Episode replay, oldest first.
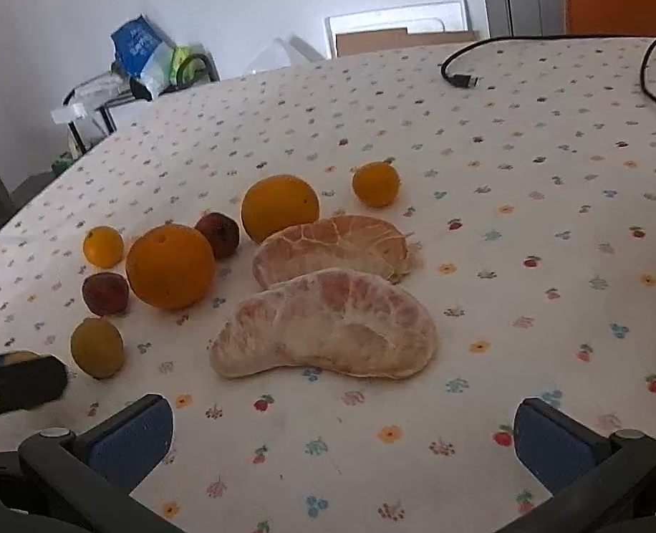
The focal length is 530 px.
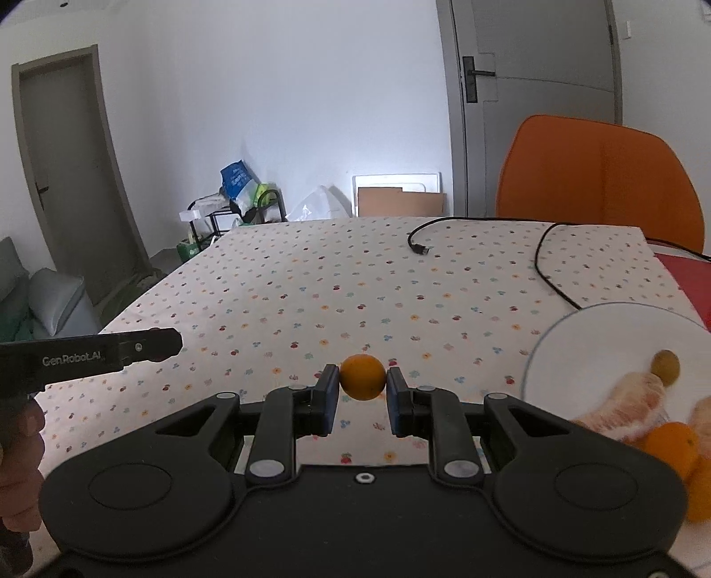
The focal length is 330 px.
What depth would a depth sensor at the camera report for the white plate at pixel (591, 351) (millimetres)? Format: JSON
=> {"result_mm": 195}
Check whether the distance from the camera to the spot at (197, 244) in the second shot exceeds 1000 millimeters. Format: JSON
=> {"result": true}
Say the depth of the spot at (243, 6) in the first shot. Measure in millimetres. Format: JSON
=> {"result_mm": 1695}
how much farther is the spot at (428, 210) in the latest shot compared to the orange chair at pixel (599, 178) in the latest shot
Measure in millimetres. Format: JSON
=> {"result_mm": 1083}
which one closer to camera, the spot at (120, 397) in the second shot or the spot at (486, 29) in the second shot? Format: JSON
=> {"result": "spot at (120, 397) in the second shot"}
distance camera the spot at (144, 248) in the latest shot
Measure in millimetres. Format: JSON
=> {"result_mm": 2307}
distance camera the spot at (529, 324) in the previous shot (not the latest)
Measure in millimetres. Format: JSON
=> {"result_mm": 193}
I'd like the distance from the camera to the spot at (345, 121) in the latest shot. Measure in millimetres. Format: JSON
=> {"result_mm": 1554}
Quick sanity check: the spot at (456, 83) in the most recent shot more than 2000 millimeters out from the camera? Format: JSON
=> {"result": false}
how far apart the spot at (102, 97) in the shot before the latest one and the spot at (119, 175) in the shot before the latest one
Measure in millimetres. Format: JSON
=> {"result_mm": 1697}
